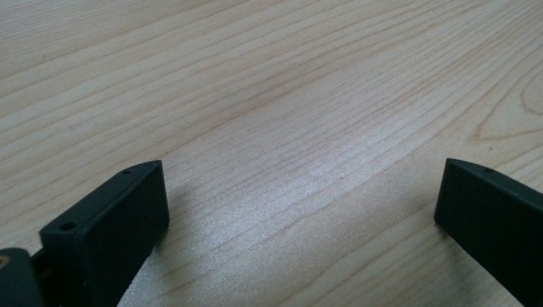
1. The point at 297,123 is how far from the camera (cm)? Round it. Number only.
13
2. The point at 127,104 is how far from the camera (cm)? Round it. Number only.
14
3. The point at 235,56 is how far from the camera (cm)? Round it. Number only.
15
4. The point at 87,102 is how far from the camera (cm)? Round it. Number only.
14
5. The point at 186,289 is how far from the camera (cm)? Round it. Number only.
10
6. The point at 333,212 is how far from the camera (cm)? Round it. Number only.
12
